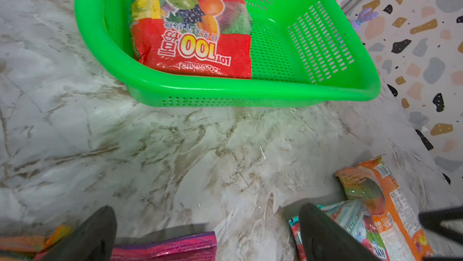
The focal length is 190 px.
Question: Determine how far the end effector tips are from the red bag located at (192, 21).
Answer: 7.1 inches

